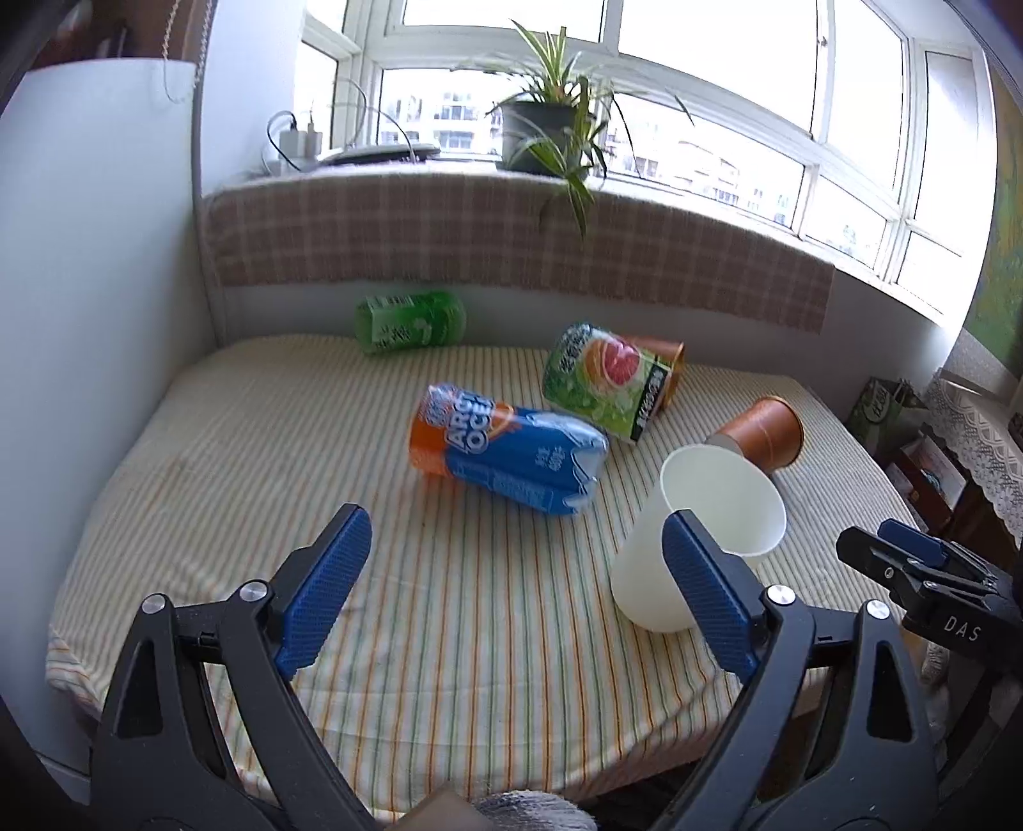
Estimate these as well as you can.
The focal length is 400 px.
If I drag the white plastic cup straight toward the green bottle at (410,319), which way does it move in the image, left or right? left
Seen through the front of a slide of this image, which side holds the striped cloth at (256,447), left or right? left
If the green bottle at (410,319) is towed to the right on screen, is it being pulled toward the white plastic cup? yes
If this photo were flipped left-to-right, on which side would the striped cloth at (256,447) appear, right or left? right
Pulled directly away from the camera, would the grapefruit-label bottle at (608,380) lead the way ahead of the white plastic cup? yes
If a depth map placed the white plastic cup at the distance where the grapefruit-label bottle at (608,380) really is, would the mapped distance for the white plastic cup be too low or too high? too high
